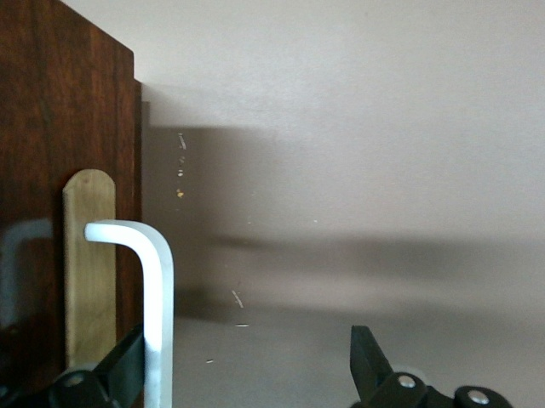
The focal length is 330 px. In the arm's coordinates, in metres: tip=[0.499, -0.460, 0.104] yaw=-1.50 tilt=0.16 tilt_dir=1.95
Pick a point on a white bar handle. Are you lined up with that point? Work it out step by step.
White bar handle: at (157, 314)
Where the gripper would land: (283, 263)
Gap right in the image ≈ -0.031 m
Gap up in the image ≈ 0.024 m, ignoring height (the point only appears below the landing spot because of the viewpoint)
Image right, in the arm's axes = (cos(yaw), sin(yaw)) = (cos(-1.50), sin(-1.50)) = (0.071, -0.997)
Image up, in the arm's axes = (-sin(yaw), cos(yaw)) = (0.997, 0.071)
Move = gap right × image right + gap up × image up = -0.031 × (0.071, -0.997) + 0.024 × (0.997, 0.071) = (0.022, 0.033) m
New position = tip + move = (0.499, -0.460) + (0.022, 0.033) = (0.521, -0.427) m
Length of the move = √(0.022² + 0.033²) = 0.040 m
Lined up (within 0.02 m)? 0.040 ≥ 0.02, so no
